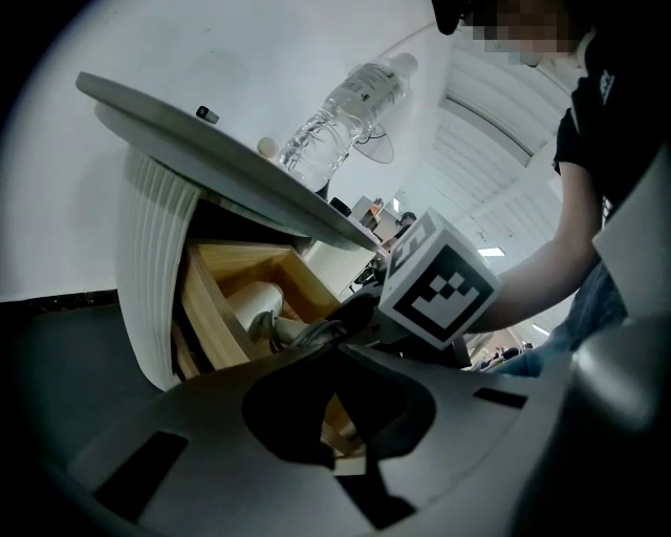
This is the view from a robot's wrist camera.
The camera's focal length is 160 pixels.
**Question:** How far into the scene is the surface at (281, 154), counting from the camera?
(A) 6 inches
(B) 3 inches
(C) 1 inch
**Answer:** (A) 6 inches

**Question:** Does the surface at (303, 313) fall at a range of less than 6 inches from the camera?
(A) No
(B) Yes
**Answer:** (A) No

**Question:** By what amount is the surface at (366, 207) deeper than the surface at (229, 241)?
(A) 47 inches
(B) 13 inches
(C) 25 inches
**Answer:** (A) 47 inches

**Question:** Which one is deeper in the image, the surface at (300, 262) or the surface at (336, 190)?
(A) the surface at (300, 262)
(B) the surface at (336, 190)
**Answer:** (B) the surface at (336, 190)

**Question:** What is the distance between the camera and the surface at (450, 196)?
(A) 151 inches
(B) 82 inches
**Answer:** (B) 82 inches

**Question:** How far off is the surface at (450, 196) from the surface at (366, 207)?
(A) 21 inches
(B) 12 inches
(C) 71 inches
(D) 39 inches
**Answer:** (C) 71 inches

